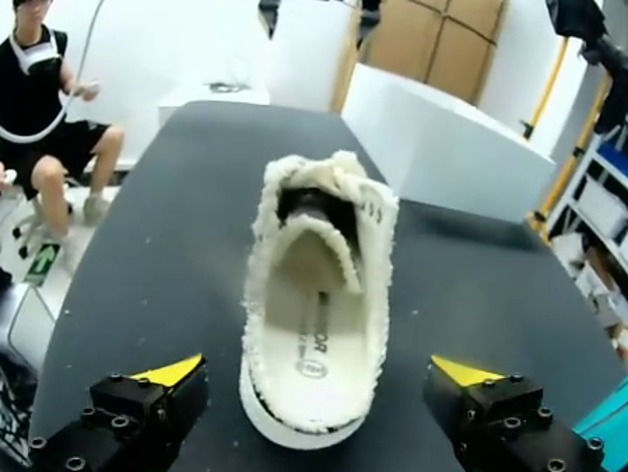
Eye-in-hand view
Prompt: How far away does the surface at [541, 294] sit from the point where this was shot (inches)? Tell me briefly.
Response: From where the picture was taken, the surface at [541, 294] is about 12.0in away.

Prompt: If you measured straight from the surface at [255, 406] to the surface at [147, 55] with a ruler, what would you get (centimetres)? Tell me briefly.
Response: The distance of the surface at [255, 406] from the surface at [147, 55] is about 165.5cm.

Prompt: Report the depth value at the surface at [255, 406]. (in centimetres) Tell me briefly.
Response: From the lens, the surface at [255, 406] is about 13.6cm away.

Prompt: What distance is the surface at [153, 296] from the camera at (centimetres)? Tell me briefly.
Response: The camera is separated from the surface at [153, 296] by 19.3cm.

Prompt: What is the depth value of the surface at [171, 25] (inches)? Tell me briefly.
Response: The surface at [171, 25] lies at roughly 42.2in from the camera.

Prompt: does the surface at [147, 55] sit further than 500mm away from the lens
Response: Yes

